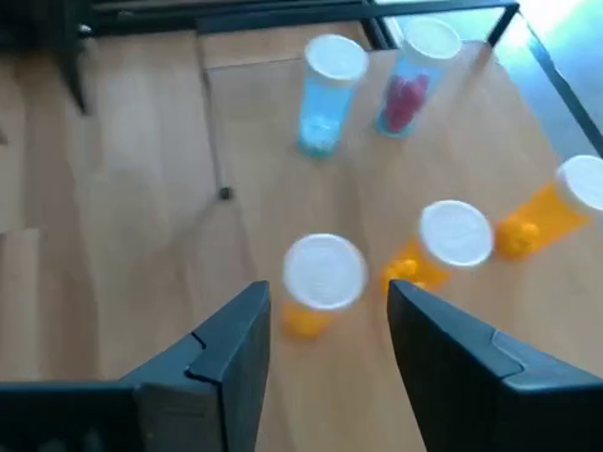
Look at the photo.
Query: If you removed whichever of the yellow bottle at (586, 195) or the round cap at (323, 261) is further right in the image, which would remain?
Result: the round cap
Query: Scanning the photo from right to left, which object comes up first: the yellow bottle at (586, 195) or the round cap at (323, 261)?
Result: the yellow bottle
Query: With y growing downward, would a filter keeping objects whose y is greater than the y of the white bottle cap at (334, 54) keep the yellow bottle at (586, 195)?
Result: yes
